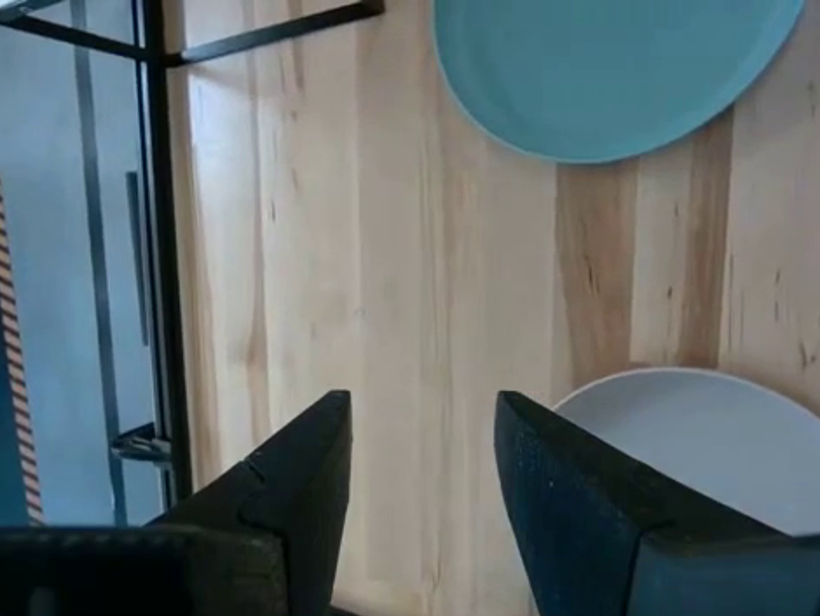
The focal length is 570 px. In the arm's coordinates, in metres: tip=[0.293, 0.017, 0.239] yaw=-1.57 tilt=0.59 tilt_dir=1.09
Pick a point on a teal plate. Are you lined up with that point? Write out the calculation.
Teal plate: at (587, 77)
Where the gripper would land: (620, 317)
Offset right in the image ≈ -0.020 m
Offset up in the image ≈ 0.134 m
Image right, in the arm's axes = (cos(yaw), sin(yaw)) = (cos(-1.57), sin(-1.57)) = (0.001, -1.000)
Image up, in the arm's axes = (-sin(yaw), cos(yaw)) = (1.000, 0.001)
Move = offset right × image right + offset up × image up = -0.020 × (0.001, -1.000) + 0.134 × (1.000, 0.001) = (0.134, 0.020) m
Goal = tip + move = (0.293, 0.017) + (0.134, 0.020) = (0.427, 0.037) m
Distance to move = √(0.134² + 0.020²) = 0.135 m
Lined up (within 0.02 m)? 0.135 ≥ 0.02, so no
